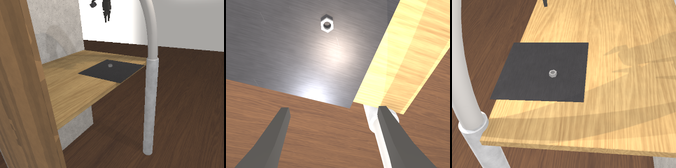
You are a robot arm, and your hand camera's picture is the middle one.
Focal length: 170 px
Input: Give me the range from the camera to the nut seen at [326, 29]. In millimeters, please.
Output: 369 millimeters.
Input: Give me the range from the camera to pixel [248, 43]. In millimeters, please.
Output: 389 millimeters.
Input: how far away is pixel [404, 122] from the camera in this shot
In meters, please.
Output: 1.82 meters.
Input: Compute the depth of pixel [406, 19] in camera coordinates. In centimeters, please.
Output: 38 centimeters.
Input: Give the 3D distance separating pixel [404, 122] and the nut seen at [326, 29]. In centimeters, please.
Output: 170 centimeters.
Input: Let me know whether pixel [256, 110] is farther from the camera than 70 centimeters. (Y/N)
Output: Y.
